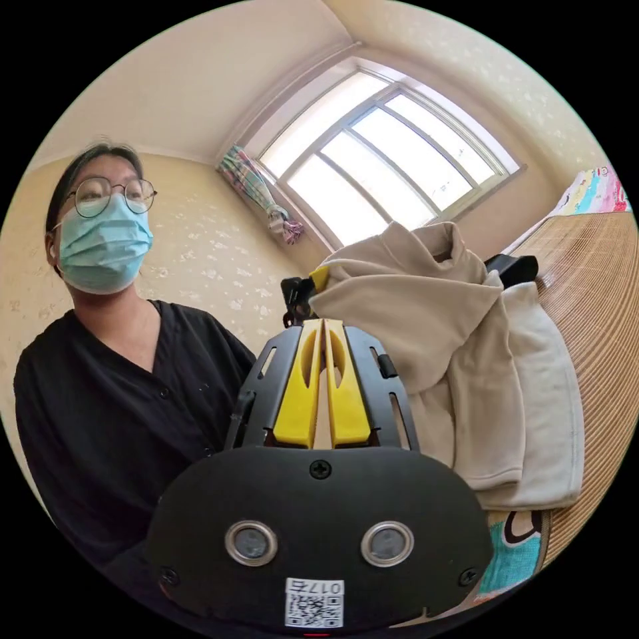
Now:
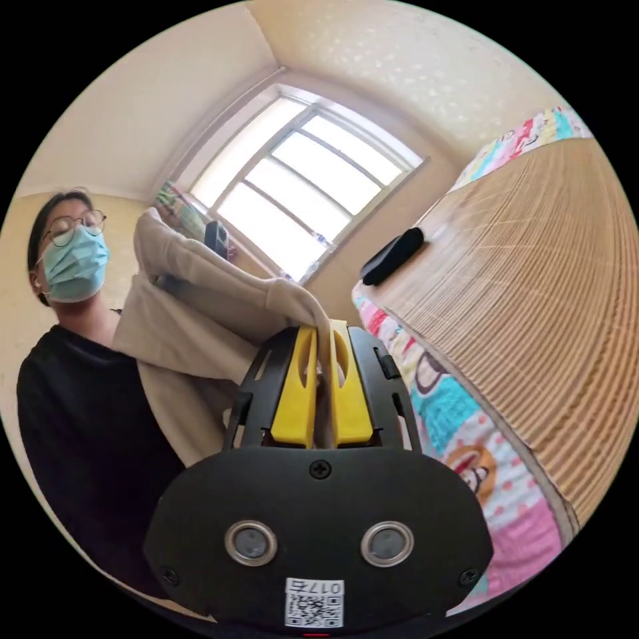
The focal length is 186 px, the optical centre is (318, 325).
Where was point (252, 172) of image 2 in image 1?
[329, 144]
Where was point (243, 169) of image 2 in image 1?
[319, 140]
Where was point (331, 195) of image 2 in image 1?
[416, 183]
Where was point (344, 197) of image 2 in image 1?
[431, 187]
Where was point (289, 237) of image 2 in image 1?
[363, 222]
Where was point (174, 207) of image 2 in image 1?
[240, 173]
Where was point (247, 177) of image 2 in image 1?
[322, 150]
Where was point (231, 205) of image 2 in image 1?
[303, 178]
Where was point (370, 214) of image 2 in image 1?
[459, 214]
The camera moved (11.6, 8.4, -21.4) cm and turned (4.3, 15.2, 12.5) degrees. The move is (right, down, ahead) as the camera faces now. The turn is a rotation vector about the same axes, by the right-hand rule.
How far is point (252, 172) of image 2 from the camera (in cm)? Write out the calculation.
Match in image 1: (329, 144)
Lens distortion: too large to triangulate
Estimated depth ≈ 187.1 cm
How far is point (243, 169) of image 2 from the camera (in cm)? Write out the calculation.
Match in image 1: (319, 140)
Lens distortion: too large to triangulate
Estimated depth ≈ 184.6 cm
